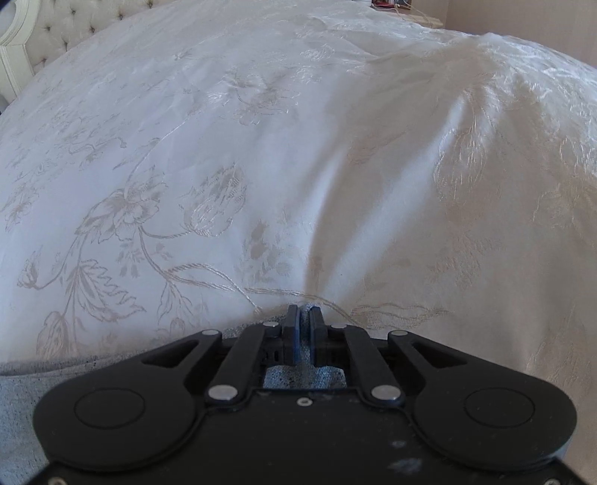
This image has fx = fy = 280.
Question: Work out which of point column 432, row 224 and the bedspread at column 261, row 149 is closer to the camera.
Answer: Point column 432, row 224.

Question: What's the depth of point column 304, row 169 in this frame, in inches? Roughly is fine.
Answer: 8 in.

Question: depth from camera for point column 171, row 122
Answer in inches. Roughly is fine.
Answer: 11 in.

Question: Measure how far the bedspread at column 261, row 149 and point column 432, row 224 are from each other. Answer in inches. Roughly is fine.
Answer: 6 in.

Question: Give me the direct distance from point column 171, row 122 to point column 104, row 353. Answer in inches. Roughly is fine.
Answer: 10 in.

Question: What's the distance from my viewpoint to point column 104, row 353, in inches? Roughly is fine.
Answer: 5 in.

